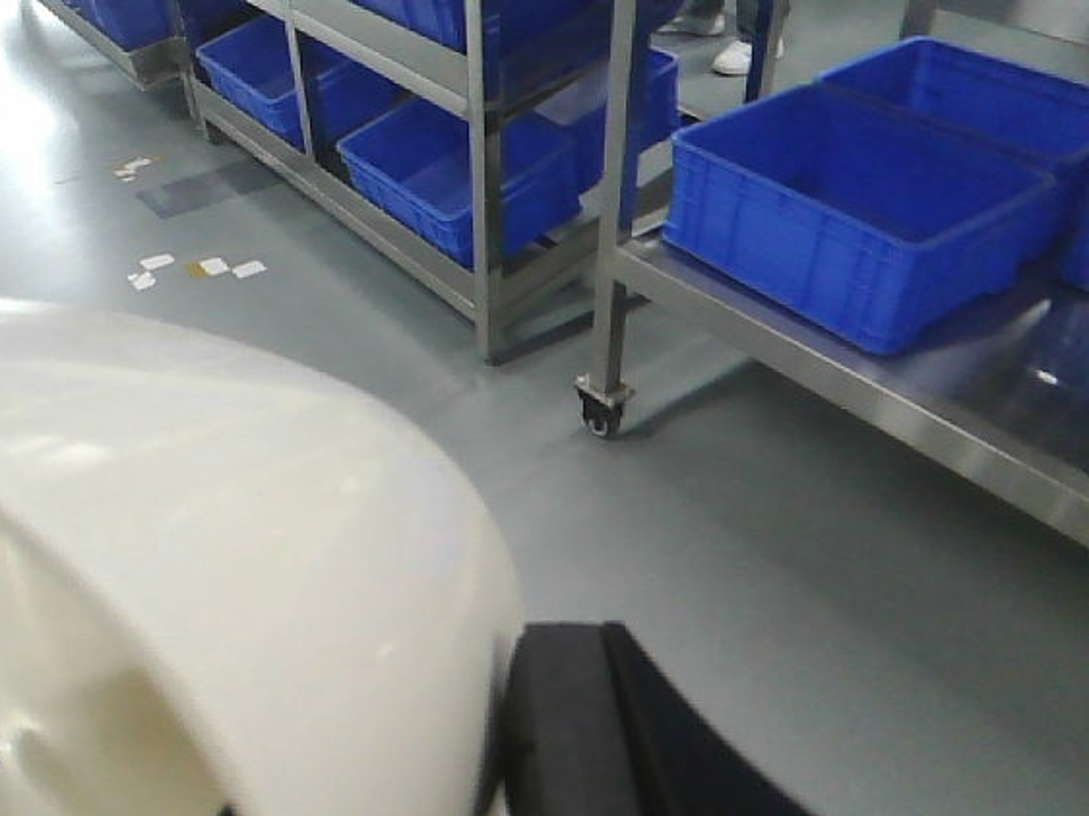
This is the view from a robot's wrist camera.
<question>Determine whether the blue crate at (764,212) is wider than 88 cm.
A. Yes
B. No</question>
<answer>B</answer>
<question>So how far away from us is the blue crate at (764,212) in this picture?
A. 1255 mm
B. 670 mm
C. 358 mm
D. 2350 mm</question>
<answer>A</answer>
